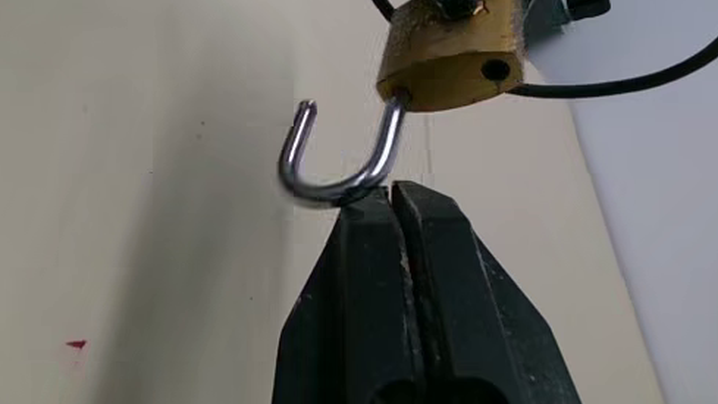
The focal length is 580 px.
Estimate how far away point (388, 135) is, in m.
0.107
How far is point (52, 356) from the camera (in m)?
0.184
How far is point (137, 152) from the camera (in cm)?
25.0
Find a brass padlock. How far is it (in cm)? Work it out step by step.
Pixel: (447, 62)
Edge pixels: (380, 67), (522, 29)
Apparent size = √((522 - 380)² + (67 - 29)²) = 147 px
Real size ≈ 2.9 cm
Depth = focal length · real size / apparent size = 580 · 2.9 / 147 = 11.4 cm
